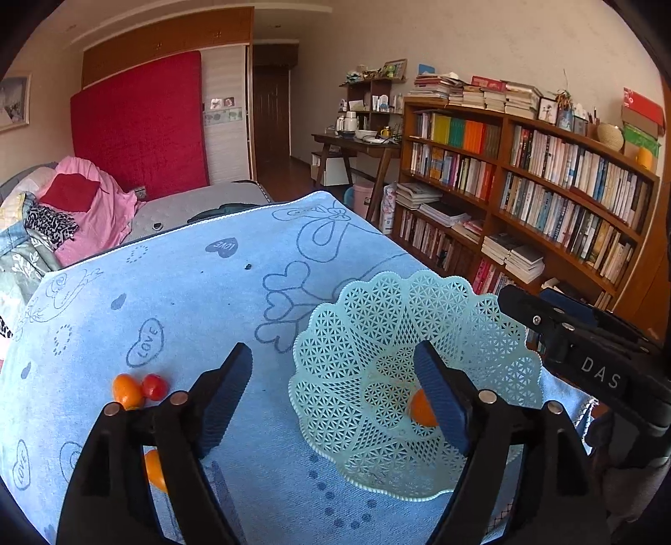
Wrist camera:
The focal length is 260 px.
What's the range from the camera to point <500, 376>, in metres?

0.192 m

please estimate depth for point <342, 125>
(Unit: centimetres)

208.0 cm

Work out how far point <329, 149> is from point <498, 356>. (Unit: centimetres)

280.2 cm

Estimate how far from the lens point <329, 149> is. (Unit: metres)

2.587 m

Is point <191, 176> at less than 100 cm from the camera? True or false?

false

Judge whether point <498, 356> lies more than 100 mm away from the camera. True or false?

true

